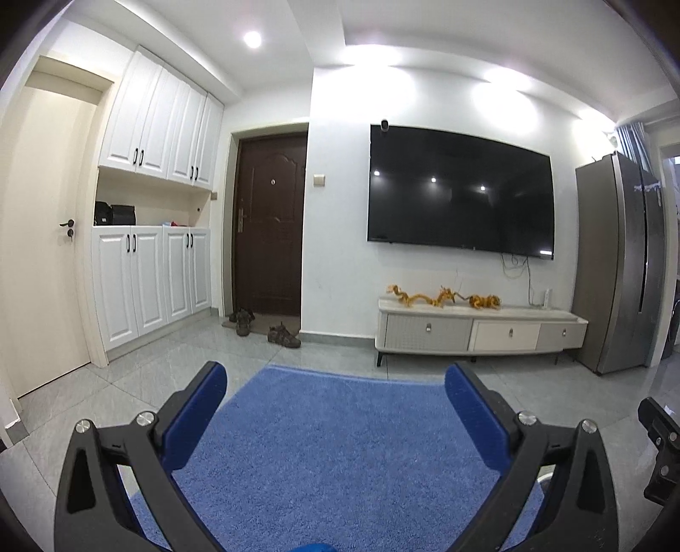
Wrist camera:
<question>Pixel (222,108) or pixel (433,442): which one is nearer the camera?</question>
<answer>pixel (433,442)</answer>
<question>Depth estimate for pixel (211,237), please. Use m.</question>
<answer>2.47</answer>
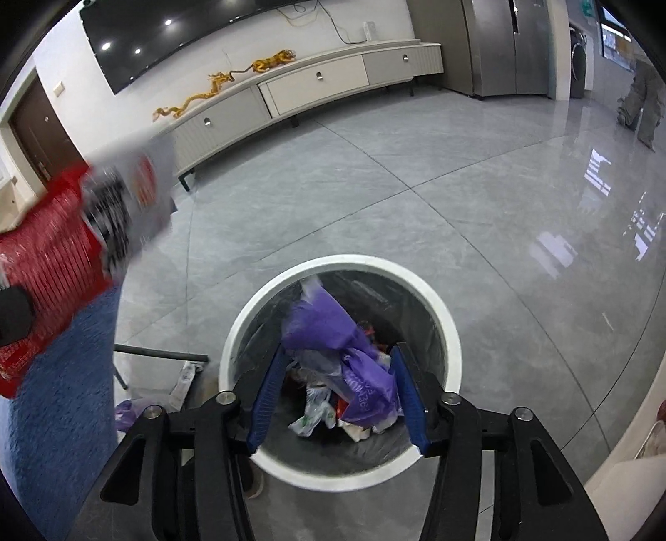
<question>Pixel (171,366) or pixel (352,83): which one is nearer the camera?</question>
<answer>pixel (171,366)</answer>
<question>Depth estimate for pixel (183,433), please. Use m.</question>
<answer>0.06</answer>
